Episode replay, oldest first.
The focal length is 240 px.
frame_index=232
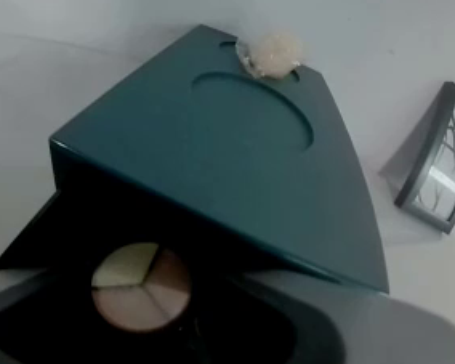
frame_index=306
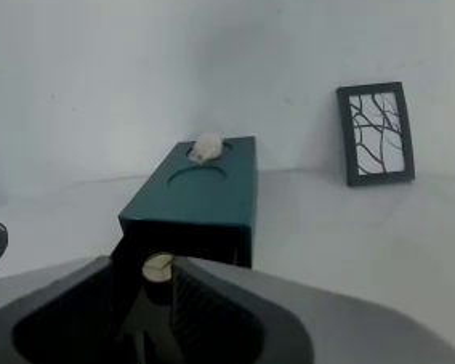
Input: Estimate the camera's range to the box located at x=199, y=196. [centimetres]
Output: 29.2
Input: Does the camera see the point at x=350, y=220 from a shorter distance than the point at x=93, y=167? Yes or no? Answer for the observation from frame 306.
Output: yes
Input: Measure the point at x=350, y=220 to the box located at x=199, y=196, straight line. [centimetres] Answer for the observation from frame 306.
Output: 21.0
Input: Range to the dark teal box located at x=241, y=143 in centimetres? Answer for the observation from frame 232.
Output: 11.9
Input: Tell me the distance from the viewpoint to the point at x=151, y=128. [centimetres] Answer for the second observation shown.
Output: 45.5
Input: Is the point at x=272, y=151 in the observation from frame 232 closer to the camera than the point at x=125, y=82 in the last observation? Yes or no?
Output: yes
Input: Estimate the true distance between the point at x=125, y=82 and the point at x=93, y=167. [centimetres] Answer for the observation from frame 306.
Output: 23.4
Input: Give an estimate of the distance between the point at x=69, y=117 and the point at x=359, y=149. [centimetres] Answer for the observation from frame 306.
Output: 58.1
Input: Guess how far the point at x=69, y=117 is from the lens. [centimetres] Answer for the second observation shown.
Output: 46.1
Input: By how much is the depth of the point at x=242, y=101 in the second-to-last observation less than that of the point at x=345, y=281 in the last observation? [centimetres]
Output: 12.1
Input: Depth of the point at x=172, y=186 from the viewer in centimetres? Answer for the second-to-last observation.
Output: 8.5
